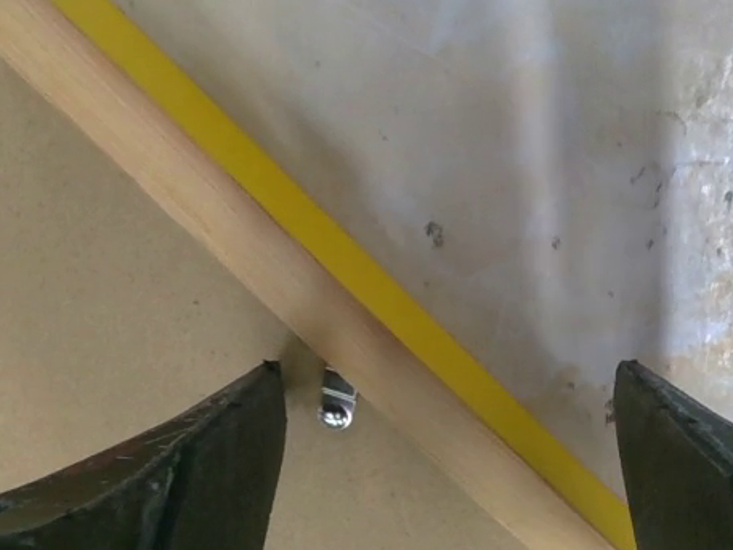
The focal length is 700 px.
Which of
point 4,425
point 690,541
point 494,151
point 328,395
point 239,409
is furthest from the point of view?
point 4,425

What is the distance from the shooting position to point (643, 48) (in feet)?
0.412

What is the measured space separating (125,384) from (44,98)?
0.213 feet

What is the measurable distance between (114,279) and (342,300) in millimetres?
53

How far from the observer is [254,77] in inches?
5.72

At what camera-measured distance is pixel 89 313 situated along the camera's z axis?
0.167 meters

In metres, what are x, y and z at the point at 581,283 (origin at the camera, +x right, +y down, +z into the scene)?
(0.046, 0.002, 0.143)

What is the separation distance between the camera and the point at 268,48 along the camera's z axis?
5.62 inches

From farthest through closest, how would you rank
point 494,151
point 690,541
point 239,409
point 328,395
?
point 328,395 > point 494,151 > point 239,409 > point 690,541

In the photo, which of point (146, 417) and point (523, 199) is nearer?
point (523, 199)

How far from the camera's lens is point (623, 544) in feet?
0.491

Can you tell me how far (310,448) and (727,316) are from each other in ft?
0.325

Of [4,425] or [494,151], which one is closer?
[494,151]

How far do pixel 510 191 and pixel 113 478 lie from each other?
0.090 meters

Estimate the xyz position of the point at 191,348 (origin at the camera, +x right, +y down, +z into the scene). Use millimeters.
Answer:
(-39, 17, 164)

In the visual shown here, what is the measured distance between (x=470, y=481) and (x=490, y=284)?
0.044m

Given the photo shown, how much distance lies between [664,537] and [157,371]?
0.380 feet

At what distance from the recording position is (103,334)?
0.168 meters

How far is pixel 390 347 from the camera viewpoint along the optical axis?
0.146 meters

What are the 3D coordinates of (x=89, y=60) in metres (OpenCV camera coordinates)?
(-0.053, -0.042, 0.143)

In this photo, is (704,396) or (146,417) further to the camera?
(146,417)

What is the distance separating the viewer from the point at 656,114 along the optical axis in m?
0.129

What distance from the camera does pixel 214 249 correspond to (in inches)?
6.00
